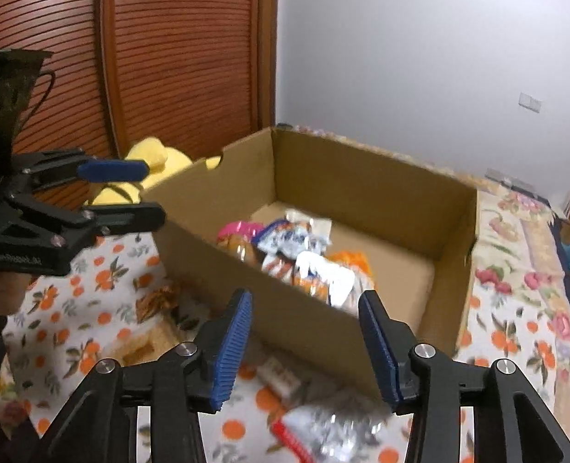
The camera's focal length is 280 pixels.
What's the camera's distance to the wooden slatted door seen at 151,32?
Roughly 65.0 cm.
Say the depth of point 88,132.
Somewhere near 66.6 cm.
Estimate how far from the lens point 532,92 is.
I'd estimate 111.1 cm.
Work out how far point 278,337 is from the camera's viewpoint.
23.8 cm, roughly.
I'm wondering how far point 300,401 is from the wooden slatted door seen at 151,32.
roughly 97.9 cm
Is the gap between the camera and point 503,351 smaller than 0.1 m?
No.
